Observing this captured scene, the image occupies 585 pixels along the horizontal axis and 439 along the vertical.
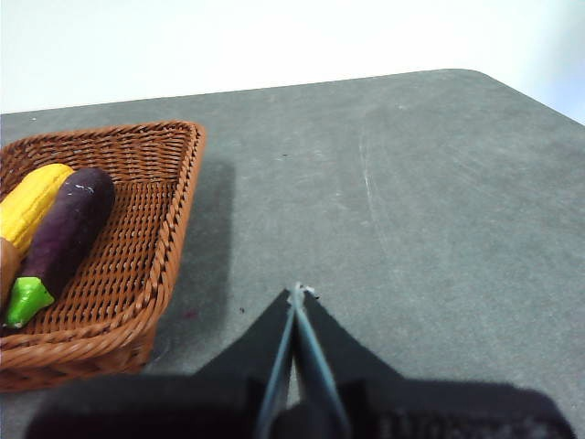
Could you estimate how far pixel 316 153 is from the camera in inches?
19.11

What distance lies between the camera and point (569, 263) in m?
0.31

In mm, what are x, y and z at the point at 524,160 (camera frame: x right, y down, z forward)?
(239, -61, 441)

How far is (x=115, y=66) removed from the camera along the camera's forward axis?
2.189 feet

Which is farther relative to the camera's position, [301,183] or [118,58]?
[118,58]

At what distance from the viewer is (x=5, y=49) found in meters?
0.63

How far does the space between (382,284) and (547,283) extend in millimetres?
115

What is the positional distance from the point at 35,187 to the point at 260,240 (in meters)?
0.19

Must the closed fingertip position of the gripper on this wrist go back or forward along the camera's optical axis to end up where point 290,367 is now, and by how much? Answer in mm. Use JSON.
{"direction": "back", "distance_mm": 19}

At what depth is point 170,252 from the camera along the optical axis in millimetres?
245

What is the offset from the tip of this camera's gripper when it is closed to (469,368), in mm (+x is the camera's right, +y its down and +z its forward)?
(98, 61, 106)

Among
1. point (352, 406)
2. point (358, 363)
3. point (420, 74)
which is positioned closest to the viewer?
point (352, 406)

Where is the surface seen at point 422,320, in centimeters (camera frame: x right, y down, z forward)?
(8.0, 6.7, 26.9)

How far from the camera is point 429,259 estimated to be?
0.32m

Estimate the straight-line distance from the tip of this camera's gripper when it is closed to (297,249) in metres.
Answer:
0.20

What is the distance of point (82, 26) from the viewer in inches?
24.86

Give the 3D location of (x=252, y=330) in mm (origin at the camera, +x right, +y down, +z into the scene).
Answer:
(-11, 27, 99)

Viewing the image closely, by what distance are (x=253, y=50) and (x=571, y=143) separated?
0.48 metres

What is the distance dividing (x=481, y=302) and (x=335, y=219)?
140 millimetres

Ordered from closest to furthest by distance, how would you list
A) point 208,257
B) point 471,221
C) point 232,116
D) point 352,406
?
point 352,406, point 208,257, point 471,221, point 232,116

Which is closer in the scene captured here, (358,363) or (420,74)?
(358,363)

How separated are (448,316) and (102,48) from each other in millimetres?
648

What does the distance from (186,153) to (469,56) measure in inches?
23.35

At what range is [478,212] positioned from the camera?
36.7 centimetres

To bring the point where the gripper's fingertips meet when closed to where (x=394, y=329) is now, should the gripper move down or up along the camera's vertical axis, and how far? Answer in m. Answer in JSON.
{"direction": "down", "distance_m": 0.046}

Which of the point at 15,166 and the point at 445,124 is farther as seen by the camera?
the point at 445,124

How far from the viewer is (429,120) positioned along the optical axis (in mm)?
549
